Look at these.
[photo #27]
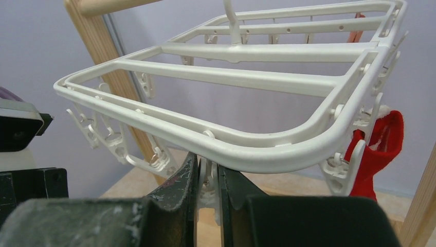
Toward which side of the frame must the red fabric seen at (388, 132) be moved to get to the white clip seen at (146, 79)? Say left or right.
left
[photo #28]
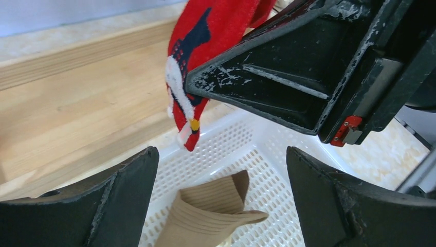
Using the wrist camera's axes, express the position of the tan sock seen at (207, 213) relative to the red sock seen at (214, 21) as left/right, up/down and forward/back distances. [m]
left by 0.014, down by 0.178, forward by 0.171
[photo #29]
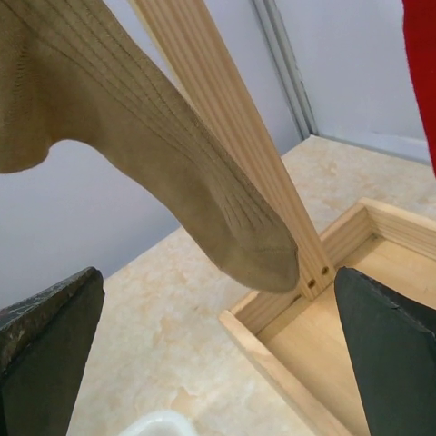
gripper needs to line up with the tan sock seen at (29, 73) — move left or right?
left
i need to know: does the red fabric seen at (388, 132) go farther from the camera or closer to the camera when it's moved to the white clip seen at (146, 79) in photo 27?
farther
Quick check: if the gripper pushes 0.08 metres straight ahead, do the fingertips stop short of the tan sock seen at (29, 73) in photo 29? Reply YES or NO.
NO
